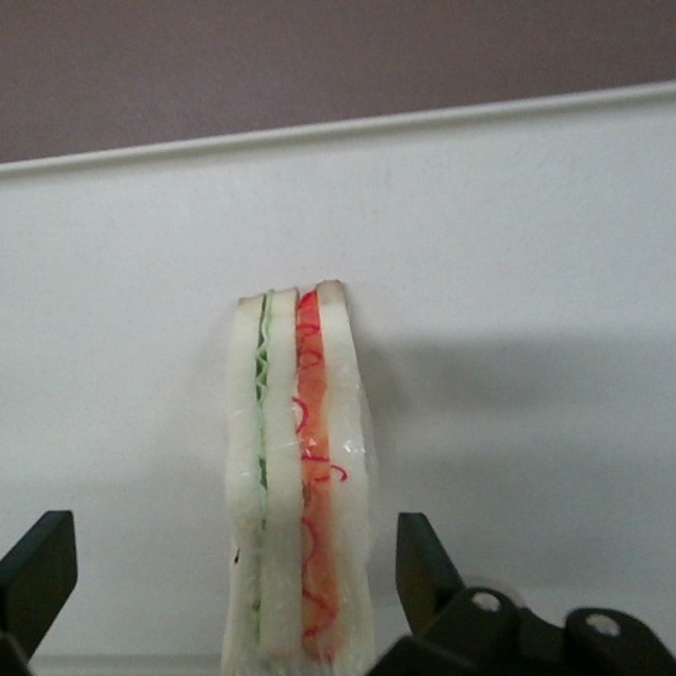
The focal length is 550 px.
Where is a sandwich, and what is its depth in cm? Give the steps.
Pixel: (297, 480)
Edge pixels: (224, 478), (369, 478)
Span in the image = 369 - 224 = 145 px
True span ≈ 5.0 cm
Distance = focal length · true span / span in the image = 550 · 5.0 / 145 = 19.0 cm
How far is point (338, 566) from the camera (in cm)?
17.2
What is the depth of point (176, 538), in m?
0.27
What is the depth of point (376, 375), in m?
0.24
